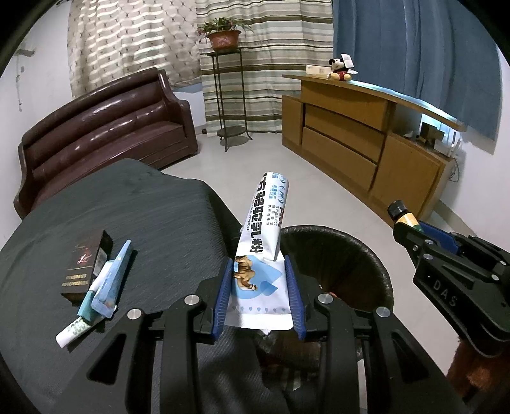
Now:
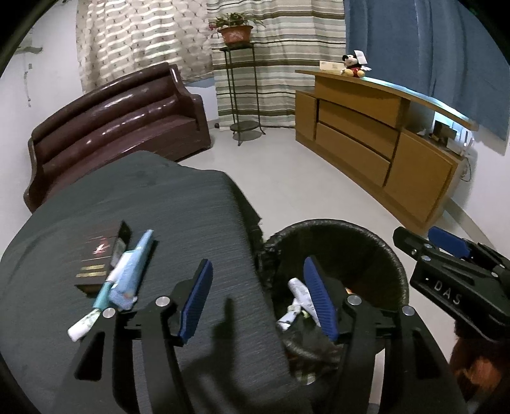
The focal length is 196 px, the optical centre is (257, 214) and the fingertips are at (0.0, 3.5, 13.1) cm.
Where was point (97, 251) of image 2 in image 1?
[80, 260]
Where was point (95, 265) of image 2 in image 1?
[78, 274]
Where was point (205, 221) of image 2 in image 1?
[181, 231]
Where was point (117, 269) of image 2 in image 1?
[98, 278]
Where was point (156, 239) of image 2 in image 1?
[135, 249]
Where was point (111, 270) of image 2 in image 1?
[94, 279]
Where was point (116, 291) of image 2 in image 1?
[97, 300]
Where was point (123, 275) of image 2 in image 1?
[104, 285]
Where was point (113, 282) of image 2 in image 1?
[95, 291]
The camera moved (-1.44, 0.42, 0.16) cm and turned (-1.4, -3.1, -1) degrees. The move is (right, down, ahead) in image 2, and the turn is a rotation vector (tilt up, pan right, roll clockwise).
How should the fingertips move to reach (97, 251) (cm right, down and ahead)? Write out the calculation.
Same point in image 1: (80, 260)
Lens distortion: too large to triangulate
Depth by eye ≈ 15.7 cm
Right of the camera ≈ -17.5 cm
Down from the camera ≈ 4.0 cm
Offset = (right, down, depth) − fingertips = (-17.5, 4.0, 15.7) − (0.0, 3.5, 13.1) = (-17.5, 0.5, 2.6) cm
Between the fingers? no
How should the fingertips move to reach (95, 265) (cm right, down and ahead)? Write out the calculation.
Same point in image 1: (78, 274)
Lens distortion: too large to triangulate
Depth by eye ≈ 14.4 cm
Right of the camera ≈ -16.7 cm
Down from the camera ≈ 5.2 cm
Offset = (right, down, depth) − fingertips = (-16.7, 5.2, 14.4) − (0.0, 3.5, 13.1) = (-16.7, 1.7, 1.3) cm
Between the fingers? no
